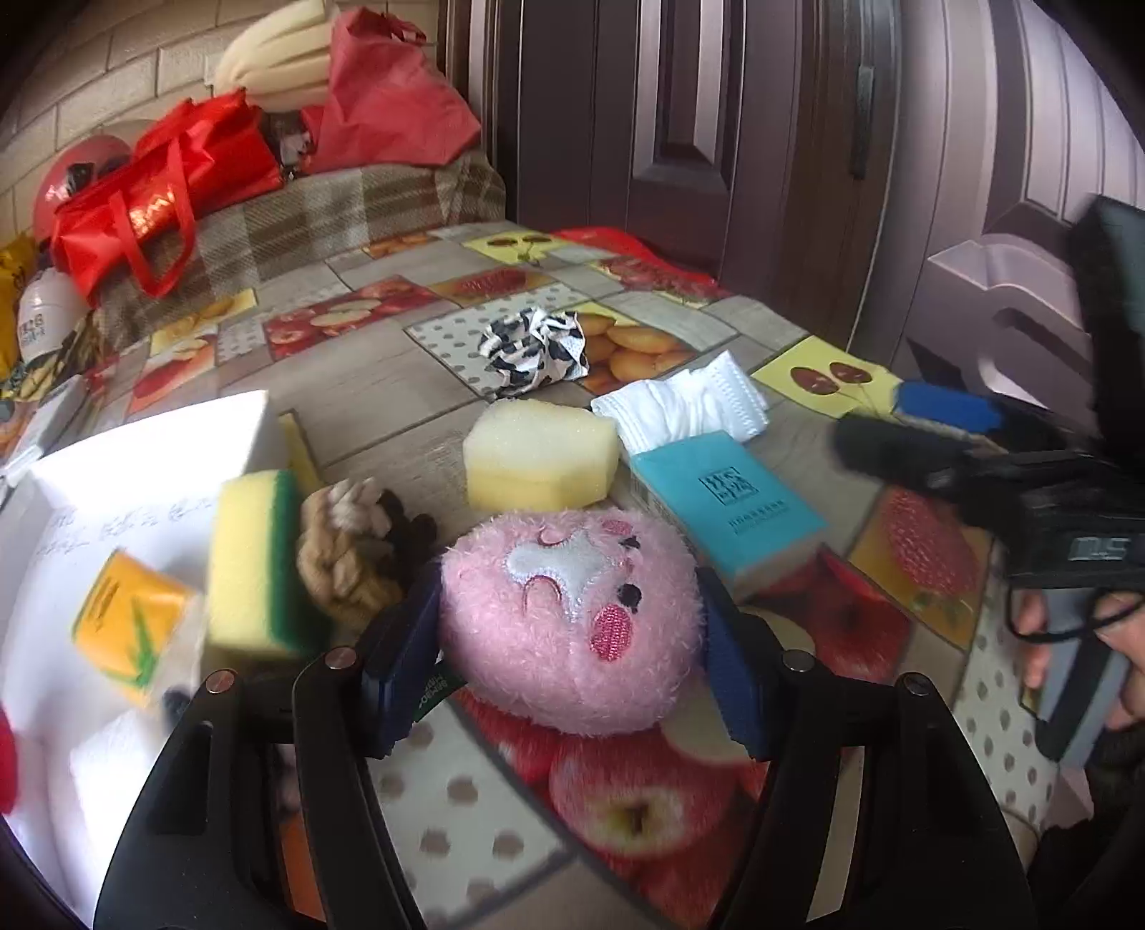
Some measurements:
Query: Trimming the picture strip by strip from its top, does the fuzzy pink plush ball survive longer than the black-and-white patterned scrunchie-like wad?
Result: yes
Query: If the camera moved only as far as the black-and-white patterned scrunchie-like wad is away, would it still fall short of the fuzzy pink plush ball?
Result: no
